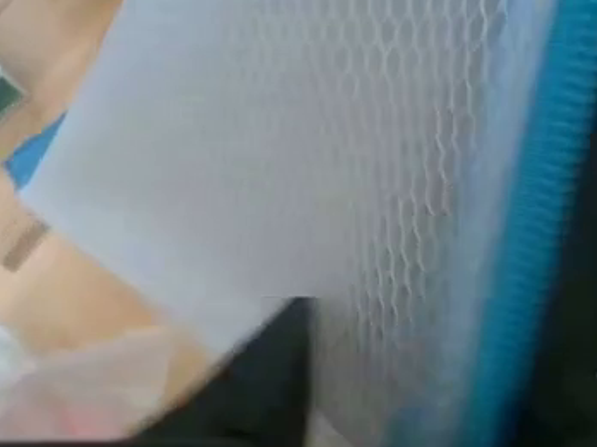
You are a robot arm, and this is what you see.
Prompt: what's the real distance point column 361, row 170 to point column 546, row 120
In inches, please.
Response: about 1.4 in

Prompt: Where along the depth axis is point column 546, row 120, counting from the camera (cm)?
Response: about 7.8 cm

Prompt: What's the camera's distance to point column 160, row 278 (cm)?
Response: about 14.4 cm

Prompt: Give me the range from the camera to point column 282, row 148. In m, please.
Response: about 0.118 m

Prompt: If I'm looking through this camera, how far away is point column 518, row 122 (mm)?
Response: about 81 mm

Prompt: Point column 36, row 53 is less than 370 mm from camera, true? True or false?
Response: true

